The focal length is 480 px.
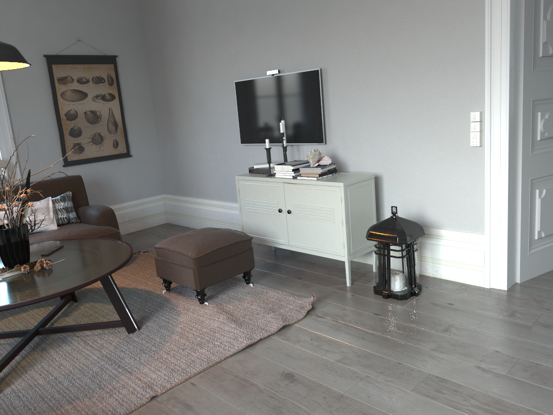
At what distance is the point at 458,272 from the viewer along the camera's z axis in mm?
3333

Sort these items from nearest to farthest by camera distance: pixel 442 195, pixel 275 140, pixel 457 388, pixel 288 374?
pixel 457 388 < pixel 288 374 < pixel 442 195 < pixel 275 140

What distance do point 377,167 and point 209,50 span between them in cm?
222

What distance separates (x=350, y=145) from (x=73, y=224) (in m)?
2.53

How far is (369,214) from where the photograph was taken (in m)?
3.54

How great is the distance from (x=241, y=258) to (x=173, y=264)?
48cm

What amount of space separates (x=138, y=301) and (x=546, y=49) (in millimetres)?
3226

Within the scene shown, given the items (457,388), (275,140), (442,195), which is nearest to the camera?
(457,388)

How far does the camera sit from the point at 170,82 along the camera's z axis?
5.38 meters

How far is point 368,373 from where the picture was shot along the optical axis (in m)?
2.34

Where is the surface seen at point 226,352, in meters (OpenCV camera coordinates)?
(-0.28, 0.81, 2.64)

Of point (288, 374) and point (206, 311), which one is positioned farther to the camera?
point (206, 311)

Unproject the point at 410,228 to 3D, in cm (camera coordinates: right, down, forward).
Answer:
(87, 15, 309)

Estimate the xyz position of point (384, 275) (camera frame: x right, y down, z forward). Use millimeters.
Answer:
(714, 473, 3173)

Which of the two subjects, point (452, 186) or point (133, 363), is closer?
point (133, 363)

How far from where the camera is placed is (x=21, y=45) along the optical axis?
4.69 m

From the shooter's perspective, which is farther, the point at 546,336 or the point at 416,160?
the point at 416,160

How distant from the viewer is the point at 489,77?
9.58 feet

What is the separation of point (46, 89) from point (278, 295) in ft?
11.0

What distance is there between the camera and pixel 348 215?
335 cm

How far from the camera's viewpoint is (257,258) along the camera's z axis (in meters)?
4.27

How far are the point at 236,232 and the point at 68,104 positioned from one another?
2.68 m

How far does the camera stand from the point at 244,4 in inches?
170
